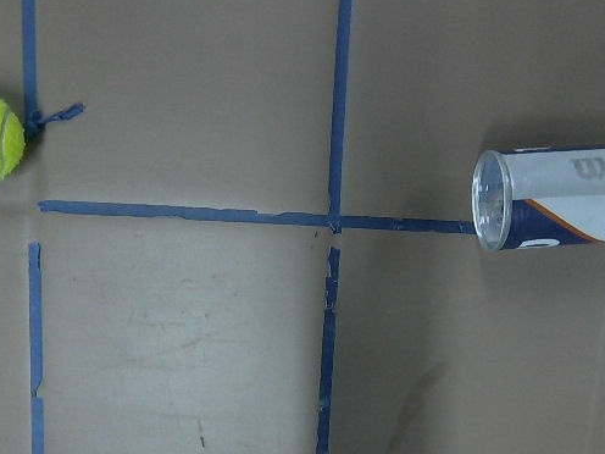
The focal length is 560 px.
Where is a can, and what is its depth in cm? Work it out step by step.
Pixel: (537, 198)
Edges: (590, 147), (595, 242)
Apparent size = √((595 − 590)² + (242 − 147)²) = 95 px
True size ≈ 6.9 cm
Depth = focal length × true size ÷ apparent size = 560 × 6.9 ÷ 95 = 40.7 cm
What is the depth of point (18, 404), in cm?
47.4
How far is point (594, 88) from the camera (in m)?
0.455
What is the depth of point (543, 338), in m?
0.485
